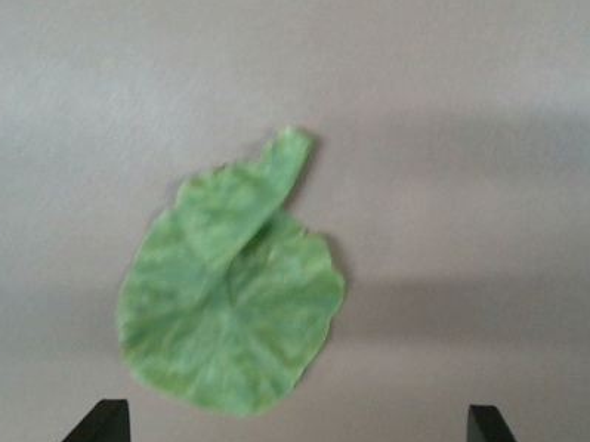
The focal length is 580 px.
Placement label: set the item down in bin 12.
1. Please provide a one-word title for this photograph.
Leaf
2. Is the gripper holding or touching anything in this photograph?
No, the gripper does not appear to be holding or touching any object.
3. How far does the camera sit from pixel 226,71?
11.0 inches
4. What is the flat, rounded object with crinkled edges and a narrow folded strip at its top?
A green leaf, possibly artificial lettuce
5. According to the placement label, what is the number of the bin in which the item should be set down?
The item should be set down in bin 12.
